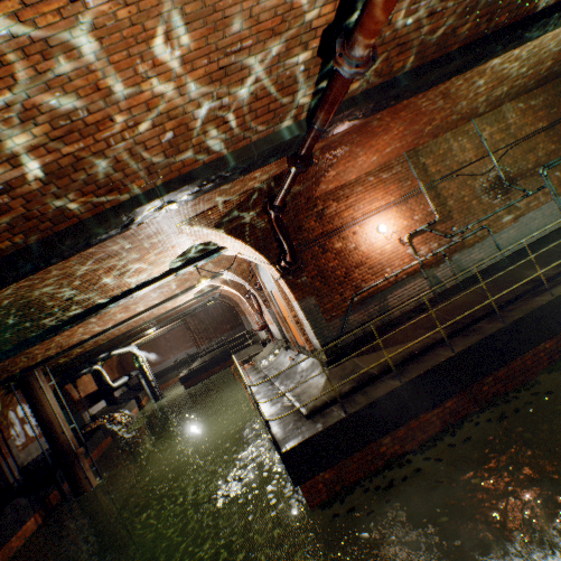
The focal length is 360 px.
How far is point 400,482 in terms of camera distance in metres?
6.93

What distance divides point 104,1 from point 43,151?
1342mm

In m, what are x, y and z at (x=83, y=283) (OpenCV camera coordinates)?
(-4.17, 0.08, 7.22)

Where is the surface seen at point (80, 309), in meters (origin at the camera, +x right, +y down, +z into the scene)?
(-4.83, 0.71, 8.18)

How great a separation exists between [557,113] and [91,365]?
2672 cm

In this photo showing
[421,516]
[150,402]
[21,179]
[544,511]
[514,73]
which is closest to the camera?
[21,179]

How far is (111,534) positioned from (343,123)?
58.0 ft

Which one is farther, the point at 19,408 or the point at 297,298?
the point at 19,408

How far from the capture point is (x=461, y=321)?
28.4 ft

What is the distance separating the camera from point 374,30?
293 cm

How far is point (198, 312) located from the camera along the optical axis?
33.1m

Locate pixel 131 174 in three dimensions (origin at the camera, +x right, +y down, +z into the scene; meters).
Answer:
(-1.59, -1.12, 3.75)

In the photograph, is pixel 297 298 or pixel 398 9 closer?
pixel 398 9

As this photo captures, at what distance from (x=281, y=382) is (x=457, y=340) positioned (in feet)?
17.1

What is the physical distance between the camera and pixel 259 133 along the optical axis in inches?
170

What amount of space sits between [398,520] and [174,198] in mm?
7066

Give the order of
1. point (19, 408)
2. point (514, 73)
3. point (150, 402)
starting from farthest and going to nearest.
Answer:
1. point (150, 402)
2. point (19, 408)
3. point (514, 73)

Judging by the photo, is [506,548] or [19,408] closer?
[506,548]

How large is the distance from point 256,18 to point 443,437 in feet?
24.6

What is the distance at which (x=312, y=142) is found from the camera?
466cm

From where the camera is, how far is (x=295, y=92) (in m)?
4.06

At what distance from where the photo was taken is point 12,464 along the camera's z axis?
1594 centimetres

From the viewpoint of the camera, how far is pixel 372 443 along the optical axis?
6921mm
